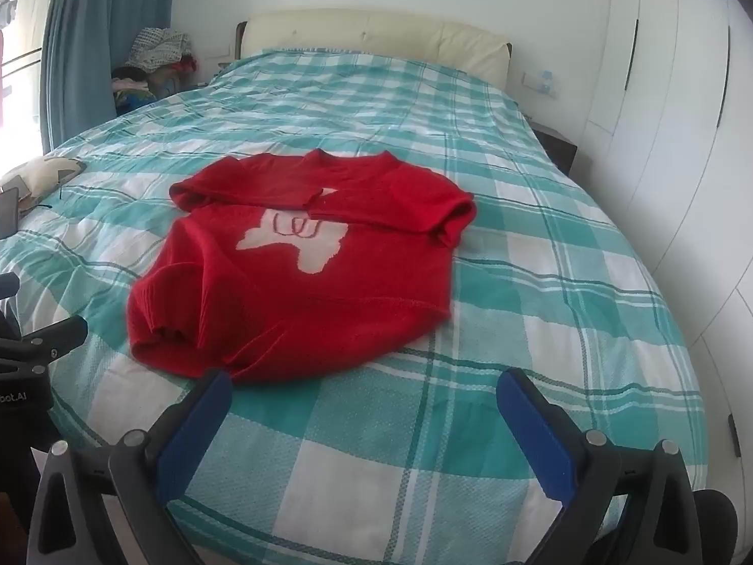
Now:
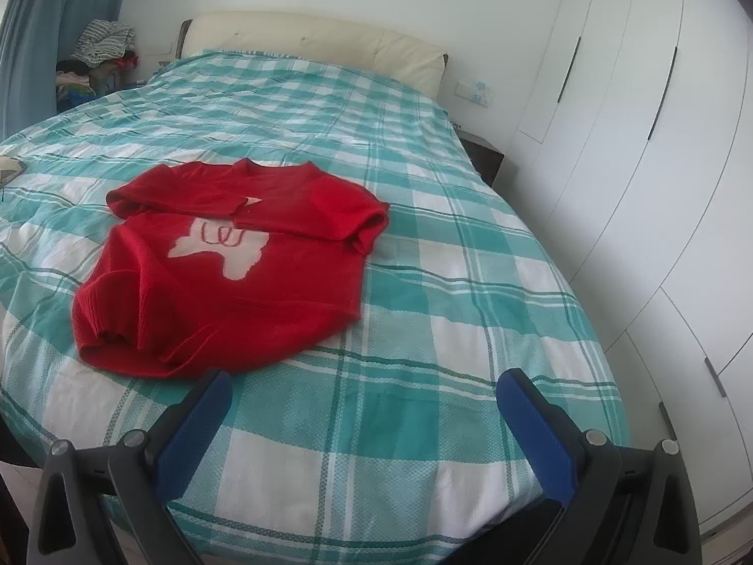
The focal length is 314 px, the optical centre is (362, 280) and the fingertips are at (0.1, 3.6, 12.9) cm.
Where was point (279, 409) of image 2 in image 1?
[357, 419]
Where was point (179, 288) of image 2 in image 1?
[247, 282]
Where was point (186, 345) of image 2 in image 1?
[253, 345]
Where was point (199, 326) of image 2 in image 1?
[270, 323]
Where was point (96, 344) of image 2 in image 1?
[151, 341]
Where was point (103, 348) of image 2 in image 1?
[159, 346]
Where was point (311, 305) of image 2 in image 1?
[396, 302]
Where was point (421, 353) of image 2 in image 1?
[515, 358]
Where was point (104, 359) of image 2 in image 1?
[159, 357]
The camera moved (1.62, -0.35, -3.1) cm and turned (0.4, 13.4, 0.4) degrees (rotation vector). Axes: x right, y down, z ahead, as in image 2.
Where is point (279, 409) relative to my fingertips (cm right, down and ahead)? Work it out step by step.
In image 1: (357, 419)
Lens distortion: too large to triangulate
Depth by eye: about 23.2 cm
Right of the camera: about -6.7 cm
Down from the camera: about 10.5 cm
From the fingertips = (right, down, depth) - fingertips = (-6.7, 10.5, 23.2) - (0.1, 3.6, 12.9) = (-6.8, 6.9, 10.3) cm
Is that point where the fingertips would close? no
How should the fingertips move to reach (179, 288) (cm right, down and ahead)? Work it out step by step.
In image 1: (247, 282)
Lens distortion: too large to triangulate
Depth by eye: about 24.9 cm
Right of the camera: about -16.5 cm
Down from the camera: about 0.8 cm
From the fingertips = (right, down, depth) - fingertips = (-16.5, 0.8, 24.9) - (0.1, 3.6, 12.9) = (-16.6, -2.8, 12.0) cm
Is that point where the fingertips would close? no
